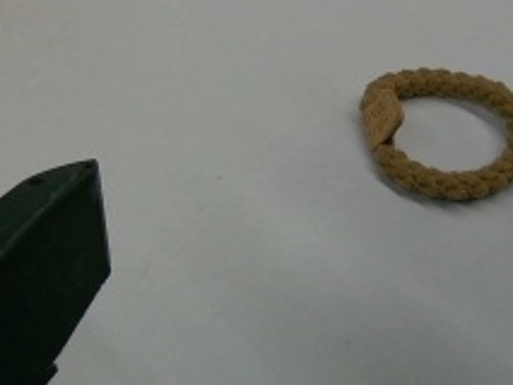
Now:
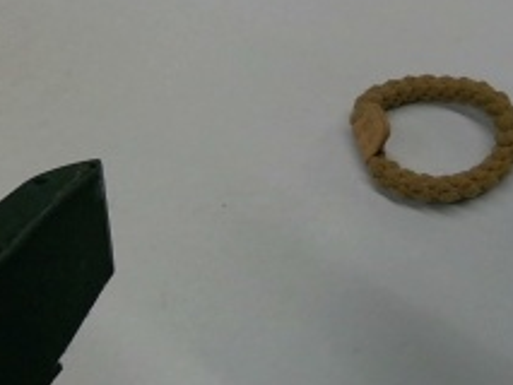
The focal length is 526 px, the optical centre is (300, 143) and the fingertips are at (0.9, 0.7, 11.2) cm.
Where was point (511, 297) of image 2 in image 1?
out of view
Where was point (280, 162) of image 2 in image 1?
[283, 140]
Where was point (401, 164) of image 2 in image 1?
[409, 156]
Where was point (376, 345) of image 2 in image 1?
[369, 341]
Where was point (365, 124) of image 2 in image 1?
[376, 110]
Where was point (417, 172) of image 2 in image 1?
[426, 165]
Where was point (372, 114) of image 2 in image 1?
[384, 100]
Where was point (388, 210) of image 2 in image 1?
[392, 202]
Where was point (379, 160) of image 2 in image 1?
[387, 148]
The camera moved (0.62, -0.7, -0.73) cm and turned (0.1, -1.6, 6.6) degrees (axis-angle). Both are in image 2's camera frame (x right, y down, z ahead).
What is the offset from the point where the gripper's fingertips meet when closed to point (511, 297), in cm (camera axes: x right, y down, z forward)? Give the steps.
In image 1: out of view, so can't triangulate
Depth by eye ≈ 14.7 cm
Right of the camera = (x - centre x) × depth / focal length = (511 - 300) × 14.7 / 526 = 5.9 cm
Down from the camera = (y - centre y) × depth / focal length = (297 - 143) × 14.7 / 526 = 4.3 cm
From the fingertips = (right, down, depth) - fingertips = (5.9, 4.3, 14.7) - (0.9, 0.7, 11.2) = (5.0, 3.6, 3.5) cm
Is that point where the fingertips would close? no
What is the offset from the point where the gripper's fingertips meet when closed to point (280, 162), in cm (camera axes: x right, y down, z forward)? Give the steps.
In image 1: (283, 140)
Lens distortion: small
Corrected for the turn = (283, 140) rotated by (-0.1, 1.6, -6.6) degrees = (297, 142)
Shift in y = 142 - 162 = -20 px
Pixels from centre = 142 - 143 = -1 px
Depth = (focal length × move down - pixels from centre × move ahead) / shift = (526 × (-0.7) - (-1) × (-0.73)) / (-20) = (-368.2 - 0.73) / (-20) = -368.93 / (-20) = 18.4 cm
Right of the camera = (x - centre x) × depth / focal length = (280 - 300) × 18.4 / 526 = -0.7 cm
Down from the camera = (y - centre y) × depth / focal length = (162 - 143) × 18.4 / 526 = 0.7 cm
From the fingertips = (right, down, depth) - fingertips = (-0.7, 0.7, 18.4) - (0.9, 0.7, 11.2) = (-1.6, 0.0, 7.2) cm
Is that point where the fingertips would close? no
